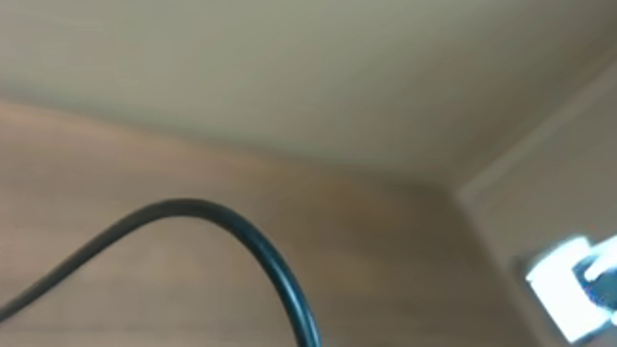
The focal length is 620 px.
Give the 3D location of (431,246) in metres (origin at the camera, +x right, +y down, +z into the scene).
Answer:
(0.177, 0.106, 0.884)

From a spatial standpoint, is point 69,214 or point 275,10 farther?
point 275,10

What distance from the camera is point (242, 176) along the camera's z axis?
28.05 inches

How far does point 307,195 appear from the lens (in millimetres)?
769

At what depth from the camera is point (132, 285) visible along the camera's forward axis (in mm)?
518

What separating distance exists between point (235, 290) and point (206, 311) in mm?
45

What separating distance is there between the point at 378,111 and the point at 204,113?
23.3cm

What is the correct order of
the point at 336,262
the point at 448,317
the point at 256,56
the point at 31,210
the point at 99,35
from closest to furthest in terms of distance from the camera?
the point at 31,210 → the point at 99,35 → the point at 256,56 → the point at 336,262 → the point at 448,317

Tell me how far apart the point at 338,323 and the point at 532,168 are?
494 mm

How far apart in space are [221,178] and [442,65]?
309mm

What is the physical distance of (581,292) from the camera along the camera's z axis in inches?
9.47

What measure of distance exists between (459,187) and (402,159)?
0.186m

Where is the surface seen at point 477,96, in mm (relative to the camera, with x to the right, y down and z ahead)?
(233, -106, 855)

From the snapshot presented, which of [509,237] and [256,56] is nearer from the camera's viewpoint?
[256,56]

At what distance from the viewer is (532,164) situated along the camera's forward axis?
3.220 feet

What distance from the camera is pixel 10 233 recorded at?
1.570 feet

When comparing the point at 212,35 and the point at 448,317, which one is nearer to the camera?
the point at 212,35

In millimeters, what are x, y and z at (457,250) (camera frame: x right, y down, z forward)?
(227, 117, 927)

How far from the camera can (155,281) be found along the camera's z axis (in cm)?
53.5

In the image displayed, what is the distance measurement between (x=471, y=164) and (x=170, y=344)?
653 mm

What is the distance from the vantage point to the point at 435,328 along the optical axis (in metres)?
0.755

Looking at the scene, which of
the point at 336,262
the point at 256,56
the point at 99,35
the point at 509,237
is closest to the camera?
the point at 99,35

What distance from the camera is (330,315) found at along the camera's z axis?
2.132ft
